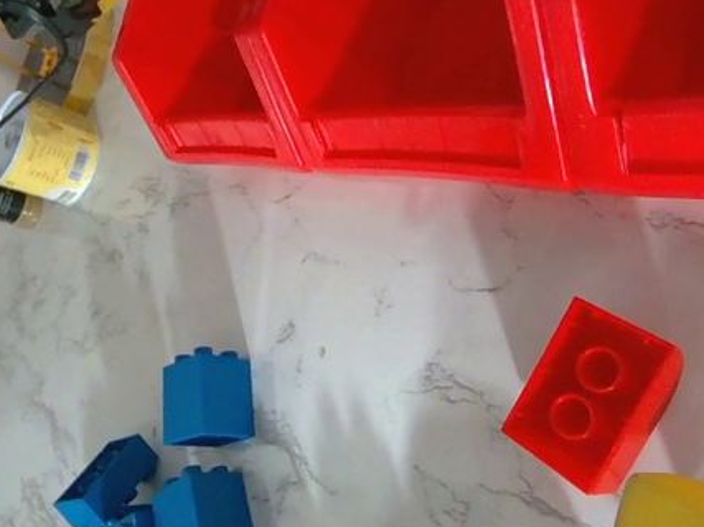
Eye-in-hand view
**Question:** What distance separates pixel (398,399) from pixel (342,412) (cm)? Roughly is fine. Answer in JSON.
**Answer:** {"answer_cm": 3}

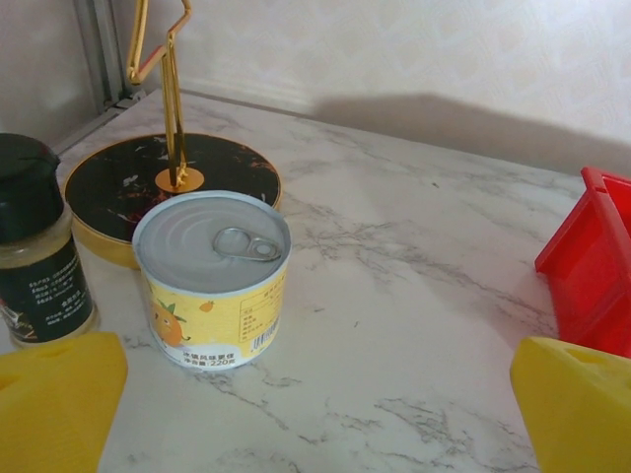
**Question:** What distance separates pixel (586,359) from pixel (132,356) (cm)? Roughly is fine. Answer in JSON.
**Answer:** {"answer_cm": 20}

